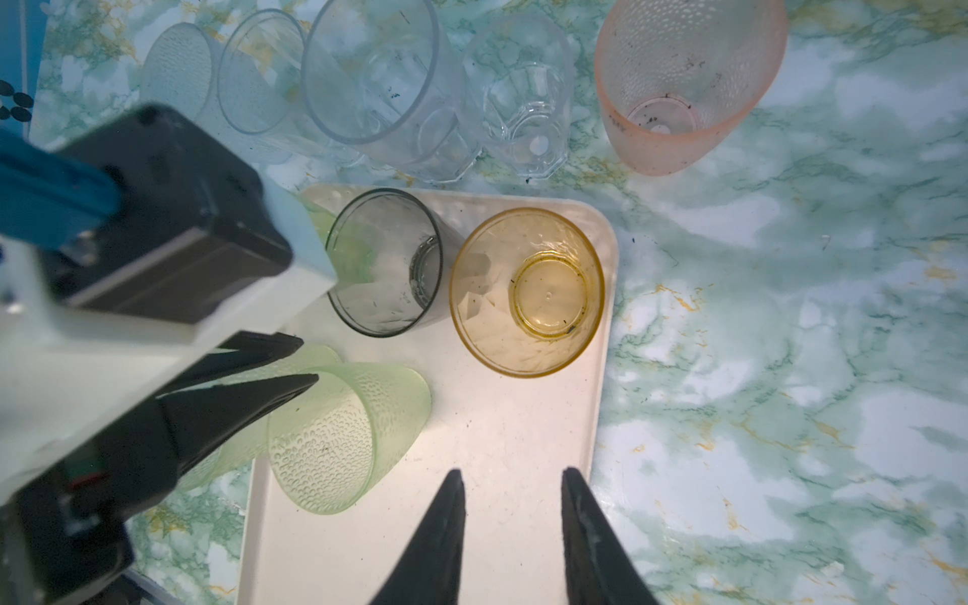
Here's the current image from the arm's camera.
Operator: Distance the end effector must still advance to draw level with the tray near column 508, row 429?
Robot: approximately 108 millimetres
Operator: How far sideways must you move the gripper to be aligned with the tray?
Robot: 1 millimetre to the right
